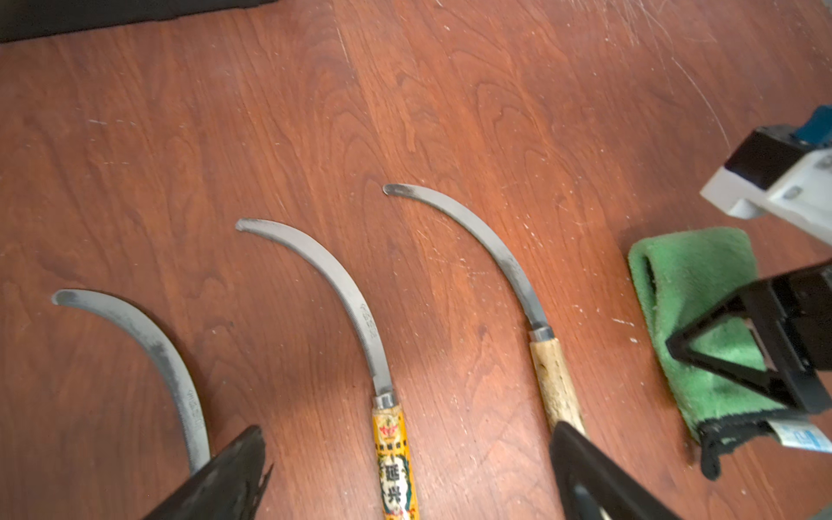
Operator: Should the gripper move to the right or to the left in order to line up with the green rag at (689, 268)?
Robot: Right
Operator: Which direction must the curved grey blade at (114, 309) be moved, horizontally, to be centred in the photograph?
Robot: Right
